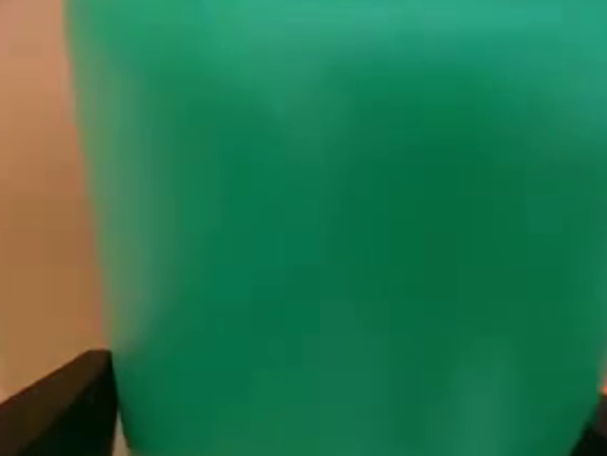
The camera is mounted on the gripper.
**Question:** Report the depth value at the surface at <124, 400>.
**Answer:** Approx. 10.2 centimeters

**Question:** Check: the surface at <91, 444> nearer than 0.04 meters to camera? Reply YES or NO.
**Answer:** NO

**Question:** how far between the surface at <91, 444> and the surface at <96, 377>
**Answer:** Approx. 0.9 centimeters

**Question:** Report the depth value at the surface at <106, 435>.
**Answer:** Approx. 9.3 centimeters

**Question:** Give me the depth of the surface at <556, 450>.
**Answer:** Approx. 8.2 centimeters

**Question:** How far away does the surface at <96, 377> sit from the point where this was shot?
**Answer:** Approx. 9.1 centimeters

